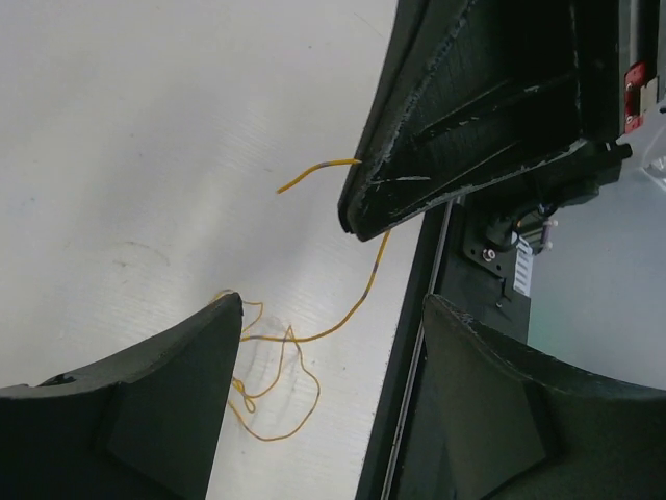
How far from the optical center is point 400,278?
40.1 cm

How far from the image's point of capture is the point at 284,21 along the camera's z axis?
0.411 m

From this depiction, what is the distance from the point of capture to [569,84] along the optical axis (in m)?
0.126

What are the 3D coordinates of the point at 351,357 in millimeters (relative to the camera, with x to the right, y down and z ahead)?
(14, 88, 354)

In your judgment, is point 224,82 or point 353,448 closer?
point 353,448

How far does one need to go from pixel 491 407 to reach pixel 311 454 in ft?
0.873

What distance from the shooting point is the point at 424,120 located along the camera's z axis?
129mm

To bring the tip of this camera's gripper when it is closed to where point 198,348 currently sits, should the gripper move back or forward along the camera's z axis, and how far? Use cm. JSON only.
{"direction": "back", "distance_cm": 4.5}

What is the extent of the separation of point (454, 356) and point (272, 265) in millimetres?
243

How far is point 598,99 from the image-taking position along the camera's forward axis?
0.124m

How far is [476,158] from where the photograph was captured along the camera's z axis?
0.143 meters

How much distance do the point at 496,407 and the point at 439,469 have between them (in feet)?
1.079

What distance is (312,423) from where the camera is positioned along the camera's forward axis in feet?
1.062

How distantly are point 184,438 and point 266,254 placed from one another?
249mm

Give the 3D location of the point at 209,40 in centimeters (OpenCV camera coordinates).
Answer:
(-11.3, -19.5, 36.5)

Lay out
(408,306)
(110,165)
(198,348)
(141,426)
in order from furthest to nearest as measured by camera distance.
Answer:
(408,306) > (110,165) > (198,348) > (141,426)

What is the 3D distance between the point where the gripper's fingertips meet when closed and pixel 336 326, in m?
0.210

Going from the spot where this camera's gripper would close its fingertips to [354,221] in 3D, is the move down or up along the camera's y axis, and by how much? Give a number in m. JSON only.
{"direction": "up", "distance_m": 0.029}

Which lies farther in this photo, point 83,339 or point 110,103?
point 110,103

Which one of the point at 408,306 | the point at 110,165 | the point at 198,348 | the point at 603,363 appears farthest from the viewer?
the point at 603,363

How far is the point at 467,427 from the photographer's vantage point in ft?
0.334

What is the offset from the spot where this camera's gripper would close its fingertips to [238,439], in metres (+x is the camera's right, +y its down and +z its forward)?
(-0.068, 0.115, 0.144)

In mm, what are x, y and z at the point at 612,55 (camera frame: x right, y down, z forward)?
(79, -57, 115)

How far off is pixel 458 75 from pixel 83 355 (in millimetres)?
270

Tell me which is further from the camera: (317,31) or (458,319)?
(317,31)

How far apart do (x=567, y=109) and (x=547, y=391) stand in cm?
10.4

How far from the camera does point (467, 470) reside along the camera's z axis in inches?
4.03
